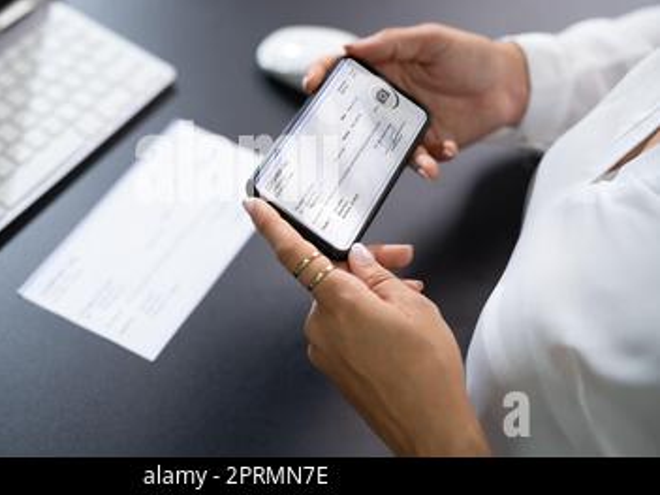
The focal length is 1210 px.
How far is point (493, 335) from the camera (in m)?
0.780
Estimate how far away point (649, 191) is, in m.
0.738
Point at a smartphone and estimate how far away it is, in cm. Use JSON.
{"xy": [341, 157], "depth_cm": 82.5}
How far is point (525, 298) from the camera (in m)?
0.766
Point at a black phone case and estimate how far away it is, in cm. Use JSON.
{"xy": [386, 191], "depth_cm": 83.1}
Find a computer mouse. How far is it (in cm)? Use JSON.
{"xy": [298, 51], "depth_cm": 96.7}
